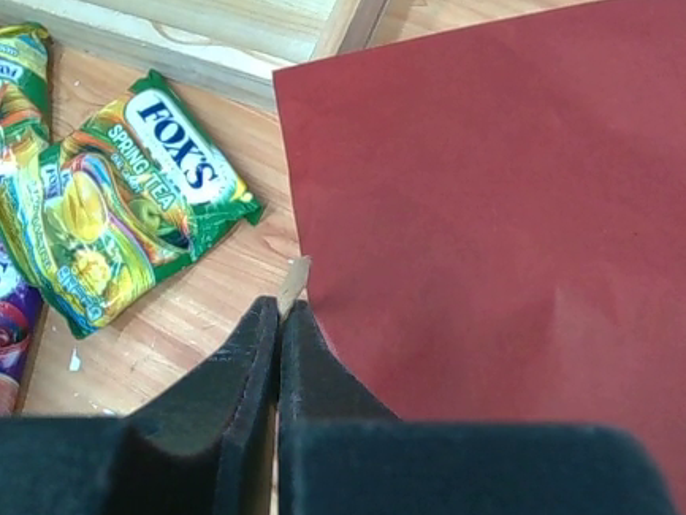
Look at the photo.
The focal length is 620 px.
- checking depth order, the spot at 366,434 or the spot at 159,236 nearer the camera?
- the spot at 366,434
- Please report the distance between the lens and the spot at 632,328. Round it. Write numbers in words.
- twenty-four centimetres
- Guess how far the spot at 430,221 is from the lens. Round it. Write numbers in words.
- twenty-five centimetres
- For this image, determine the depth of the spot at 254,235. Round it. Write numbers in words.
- forty centimetres
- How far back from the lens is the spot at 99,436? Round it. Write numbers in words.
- three centimetres
